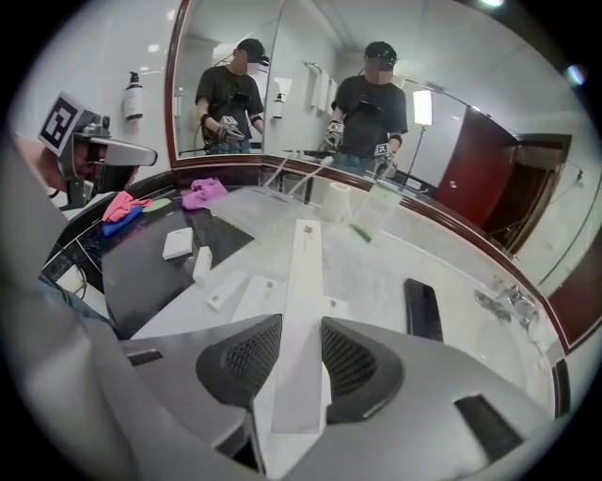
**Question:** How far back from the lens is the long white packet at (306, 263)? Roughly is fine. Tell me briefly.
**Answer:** Depth: 13 centimetres.

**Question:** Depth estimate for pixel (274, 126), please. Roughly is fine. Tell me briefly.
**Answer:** Estimated at 79 centimetres.

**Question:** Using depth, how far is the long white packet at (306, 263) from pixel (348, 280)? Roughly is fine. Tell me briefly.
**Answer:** Roughly 17 centimetres in a straight line.

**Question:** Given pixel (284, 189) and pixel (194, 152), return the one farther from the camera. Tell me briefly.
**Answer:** Pixel (194, 152) is the more distant one.

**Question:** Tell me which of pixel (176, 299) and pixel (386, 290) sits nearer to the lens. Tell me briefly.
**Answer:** Should be pixel (176, 299).

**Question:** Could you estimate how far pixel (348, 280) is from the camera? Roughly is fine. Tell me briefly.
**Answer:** Depth: 26 centimetres.

